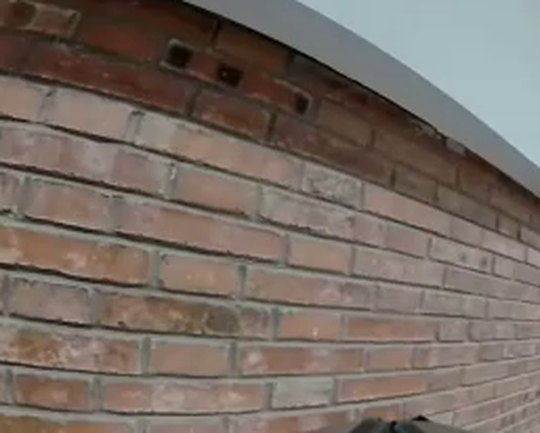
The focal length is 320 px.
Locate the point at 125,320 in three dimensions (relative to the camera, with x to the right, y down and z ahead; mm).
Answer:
(-199, 131, 425)

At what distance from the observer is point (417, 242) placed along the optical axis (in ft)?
1.928

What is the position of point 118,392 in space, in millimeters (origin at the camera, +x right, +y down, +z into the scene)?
(-222, 227, 410)

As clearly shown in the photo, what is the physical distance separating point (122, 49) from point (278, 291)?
1.371 feet

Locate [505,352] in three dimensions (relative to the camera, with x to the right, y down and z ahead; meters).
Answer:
(0.650, 0.386, 0.675)

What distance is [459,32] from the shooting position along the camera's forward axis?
18.65 inches

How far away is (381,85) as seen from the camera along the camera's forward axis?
49.5 centimetres

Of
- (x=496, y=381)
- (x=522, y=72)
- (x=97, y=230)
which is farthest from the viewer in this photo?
(x=496, y=381)

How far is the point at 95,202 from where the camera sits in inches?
16.88

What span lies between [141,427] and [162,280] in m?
0.213

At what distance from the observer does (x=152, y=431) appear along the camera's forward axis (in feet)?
1.357

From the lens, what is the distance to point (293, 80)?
525 millimetres

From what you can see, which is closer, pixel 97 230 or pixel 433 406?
pixel 97 230

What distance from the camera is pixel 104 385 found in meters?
0.405

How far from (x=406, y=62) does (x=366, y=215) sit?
26.6cm

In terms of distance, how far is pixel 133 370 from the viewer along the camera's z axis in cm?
41.9

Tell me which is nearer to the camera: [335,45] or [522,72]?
[335,45]

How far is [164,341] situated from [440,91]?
55.9 centimetres

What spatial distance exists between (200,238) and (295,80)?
0.956 feet

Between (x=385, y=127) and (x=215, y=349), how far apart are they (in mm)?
488

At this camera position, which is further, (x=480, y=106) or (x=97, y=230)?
(x=480, y=106)

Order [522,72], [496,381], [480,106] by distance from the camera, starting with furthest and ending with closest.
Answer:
[496,381], [522,72], [480,106]

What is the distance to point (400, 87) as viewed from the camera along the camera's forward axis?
482 millimetres
